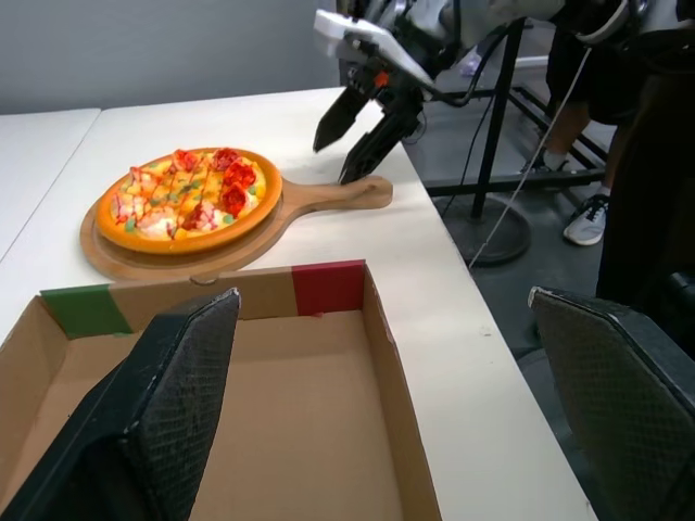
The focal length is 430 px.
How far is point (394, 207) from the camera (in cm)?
41.6
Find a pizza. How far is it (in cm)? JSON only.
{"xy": [191, 194], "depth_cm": 38.4}
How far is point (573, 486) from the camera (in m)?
0.227
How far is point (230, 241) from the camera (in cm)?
35.1
